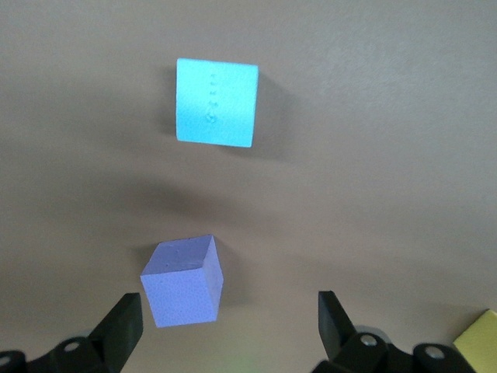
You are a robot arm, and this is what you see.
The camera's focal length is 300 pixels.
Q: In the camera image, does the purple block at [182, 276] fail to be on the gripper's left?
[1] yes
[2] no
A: 2
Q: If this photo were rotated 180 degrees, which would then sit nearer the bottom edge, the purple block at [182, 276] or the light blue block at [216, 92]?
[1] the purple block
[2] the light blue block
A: 2
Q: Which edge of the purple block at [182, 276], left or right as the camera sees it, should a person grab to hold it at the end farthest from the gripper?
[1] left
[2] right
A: 1
